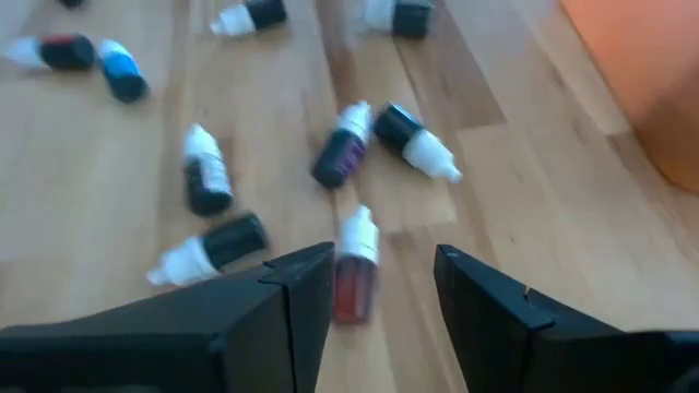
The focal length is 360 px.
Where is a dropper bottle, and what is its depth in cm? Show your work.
Pixel: (404, 135)
Endpoints: (379, 115), (459, 180)
Size in pixels = √((459 − 379)² + (180 − 115)²) = 103 px
Physical size ≈ 4.9 cm
Depth = focal length × physical size / size in pixels = 360 × 4.9 / 103 = 17.1 cm
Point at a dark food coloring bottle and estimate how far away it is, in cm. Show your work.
Pixel: (341, 157)
Endpoints: (330, 136), (364, 154)
Size in pixels = √((364 − 330)² + (154 − 136)²) = 38 px
Physical size ≈ 1.8 cm
Depth = focal length × physical size / size in pixels = 360 × 1.8 / 38 = 17.1 cm
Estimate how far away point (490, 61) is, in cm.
21.2
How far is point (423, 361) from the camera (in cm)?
13.3
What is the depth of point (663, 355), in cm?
3.6
